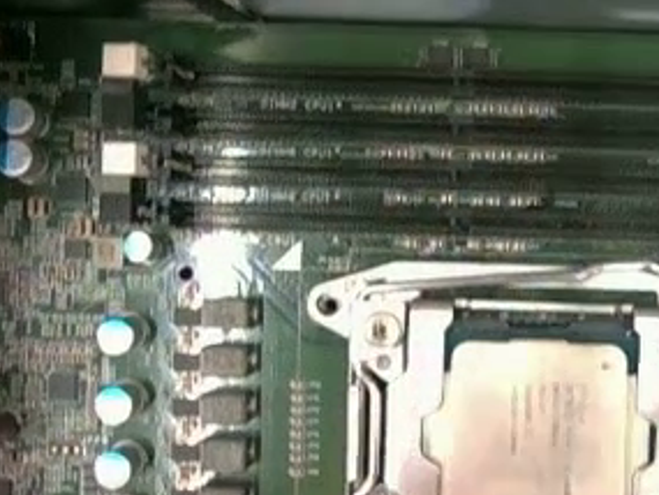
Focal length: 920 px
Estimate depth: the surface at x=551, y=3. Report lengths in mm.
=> 189 millimetres
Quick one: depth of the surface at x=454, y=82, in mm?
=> 203 millimetres
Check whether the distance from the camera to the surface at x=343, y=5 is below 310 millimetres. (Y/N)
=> Y
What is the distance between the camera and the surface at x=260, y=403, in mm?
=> 209 millimetres
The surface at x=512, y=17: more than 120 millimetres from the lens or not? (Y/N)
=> Y
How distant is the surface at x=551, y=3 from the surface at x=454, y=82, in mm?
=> 27 millimetres
